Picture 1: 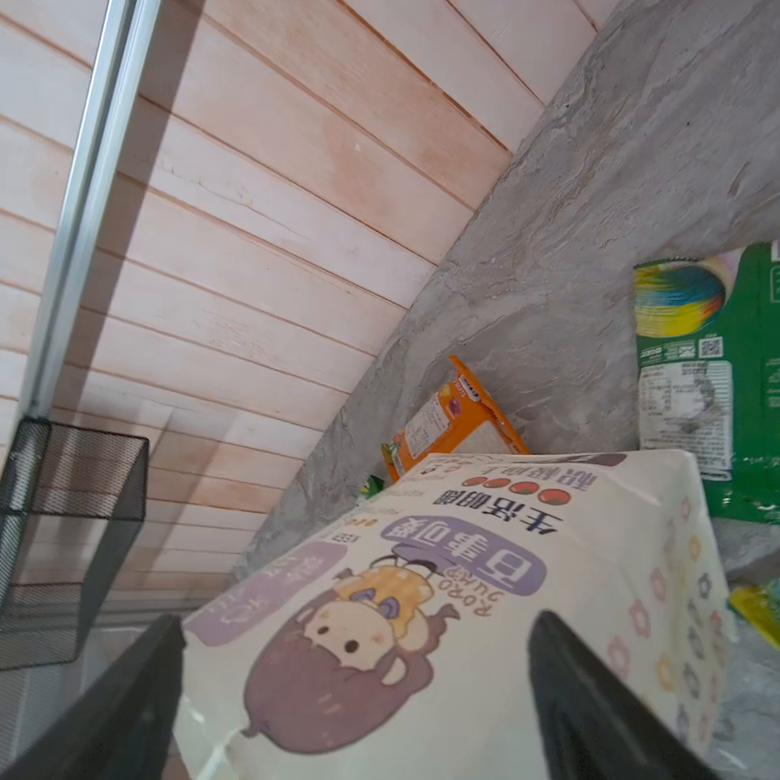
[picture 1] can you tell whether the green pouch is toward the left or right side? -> Right
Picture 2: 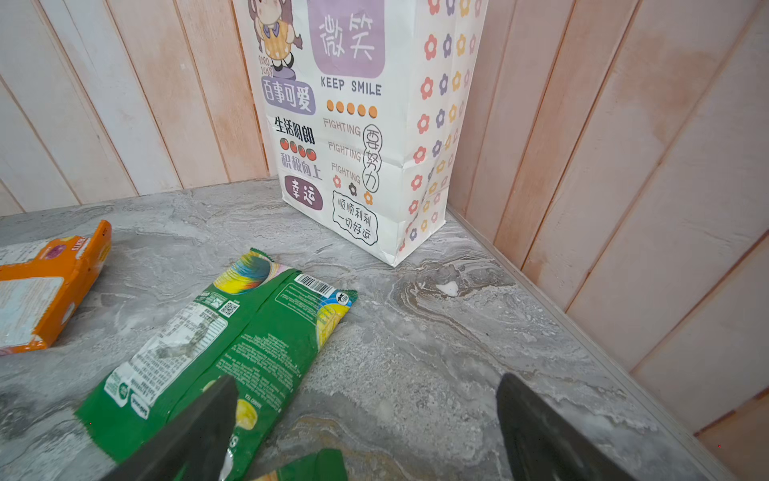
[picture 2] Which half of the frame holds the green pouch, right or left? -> Left
